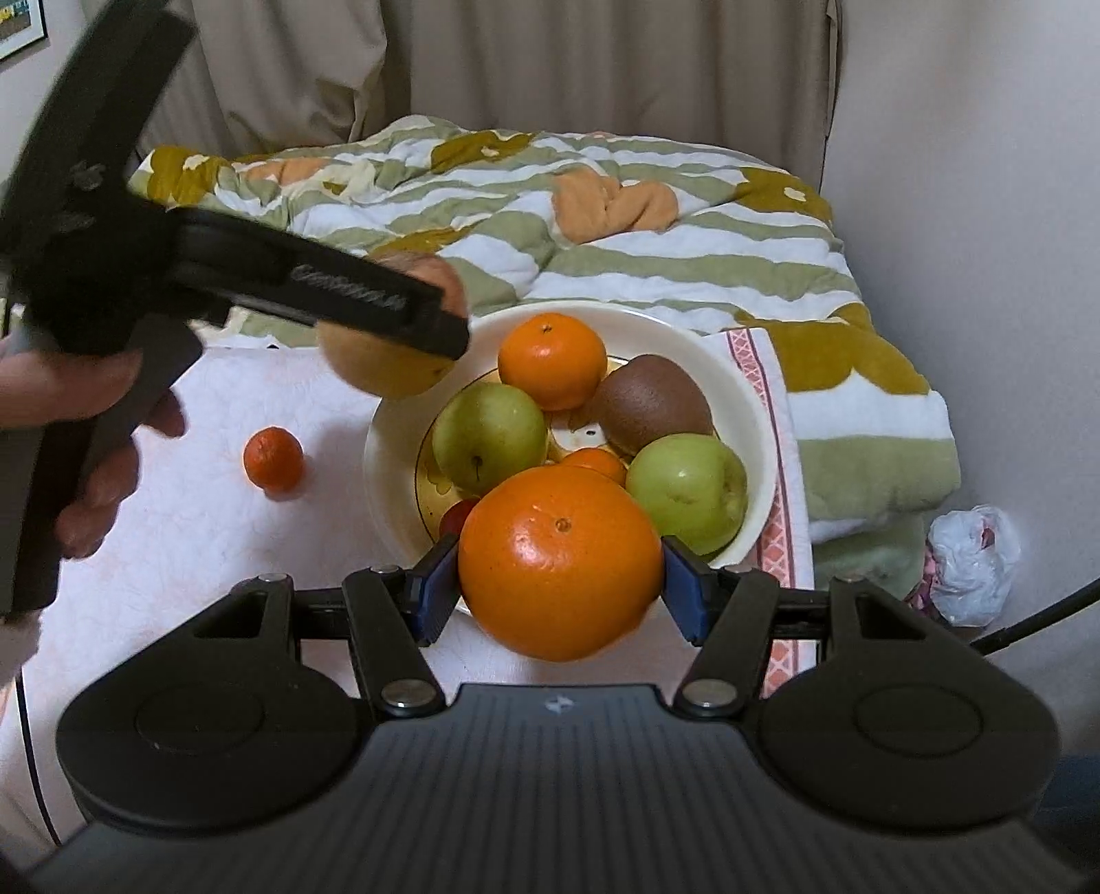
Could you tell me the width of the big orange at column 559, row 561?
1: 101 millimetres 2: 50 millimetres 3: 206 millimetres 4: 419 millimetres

2

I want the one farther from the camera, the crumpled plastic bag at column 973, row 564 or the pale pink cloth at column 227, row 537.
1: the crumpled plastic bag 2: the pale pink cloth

1

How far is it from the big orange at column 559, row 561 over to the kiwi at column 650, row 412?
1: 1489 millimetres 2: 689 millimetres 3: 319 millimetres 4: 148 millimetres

4

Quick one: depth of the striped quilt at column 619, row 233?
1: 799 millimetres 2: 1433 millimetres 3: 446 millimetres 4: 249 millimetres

1

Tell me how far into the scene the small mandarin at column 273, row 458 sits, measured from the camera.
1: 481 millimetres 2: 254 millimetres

2

